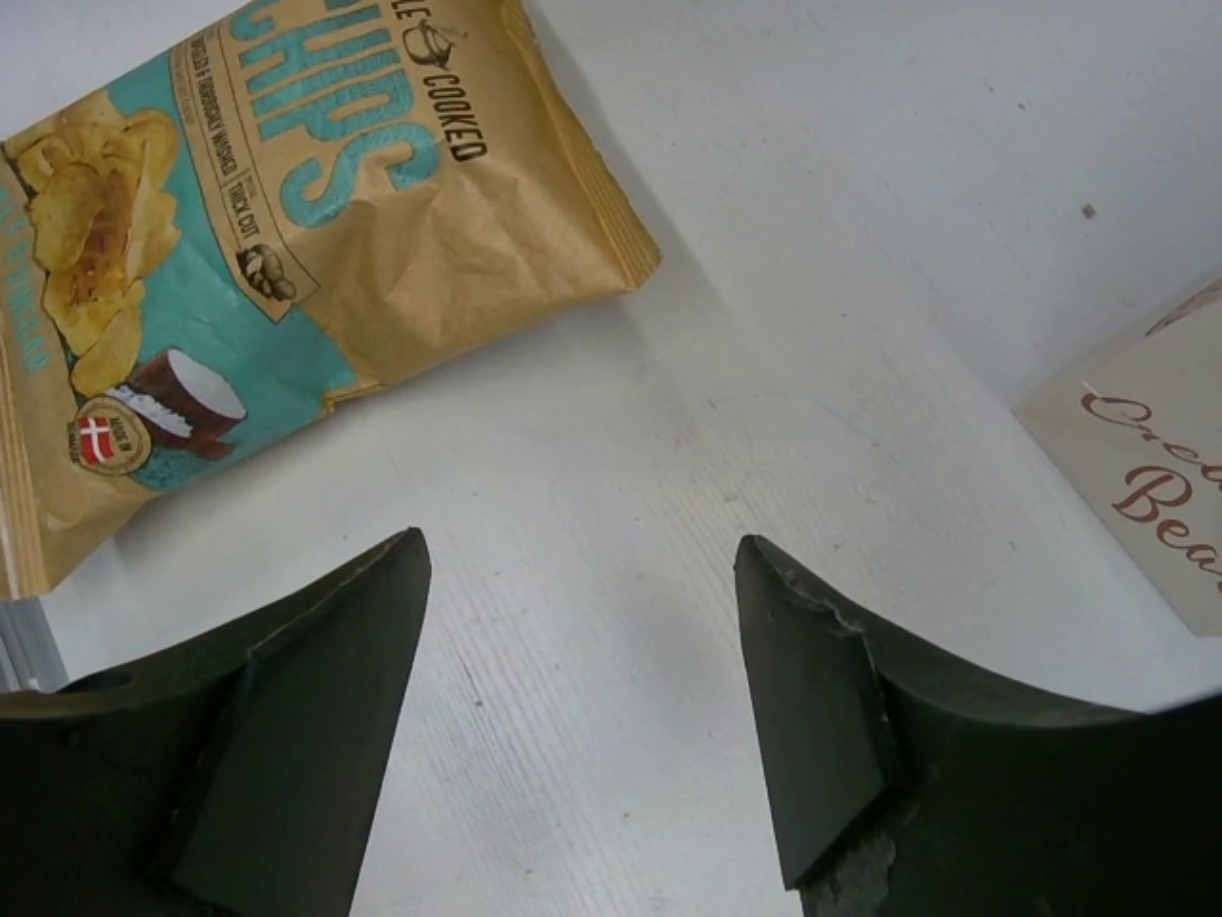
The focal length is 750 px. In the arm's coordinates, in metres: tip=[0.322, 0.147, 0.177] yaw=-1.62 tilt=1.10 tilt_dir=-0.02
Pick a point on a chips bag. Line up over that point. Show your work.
Chips bag: at (329, 195)
Spot straight below the gripper: (616, 591)
Error right in the picture ≈ -0.089 m
Error up in the picture ≈ 0.121 m
Picture right, in the arm's axes = (cos(yaw), sin(yaw)) = (cos(-1.62), sin(-1.62)) = (-0.049, -0.999)
Picture up, in the arm's axes = (-sin(yaw), cos(yaw)) = (0.999, -0.049)
Move = error right * picture right + error up * picture up = -0.089 * (-0.049, -0.999) + 0.121 * (0.999, -0.049) = (0.125, 0.083) m
Target = tip + move = (0.322, 0.147) + (0.125, 0.083) = (0.447, 0.230) m
Length of the move = sqrt(0.125^2 + 0.083^2) = 0.150 m
Already lined up (within 0.02 m)? 0.150 >= 0.02, so no
